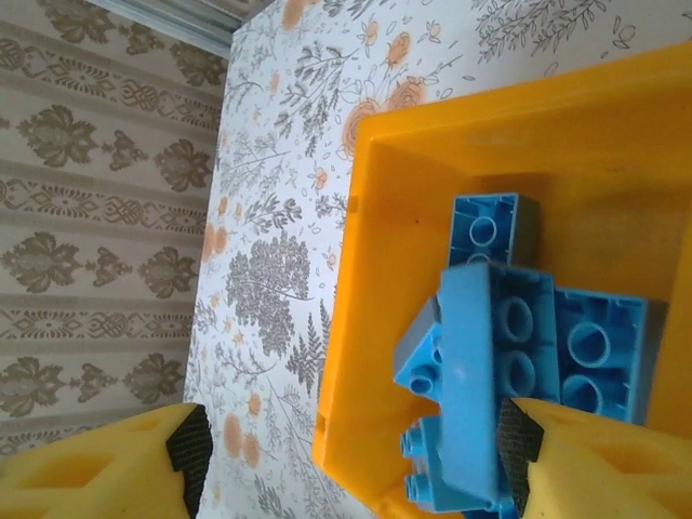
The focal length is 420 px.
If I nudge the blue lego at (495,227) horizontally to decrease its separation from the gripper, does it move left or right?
Left.
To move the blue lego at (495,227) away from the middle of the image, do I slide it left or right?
Right.
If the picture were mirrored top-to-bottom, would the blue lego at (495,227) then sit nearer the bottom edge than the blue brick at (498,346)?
Yes.
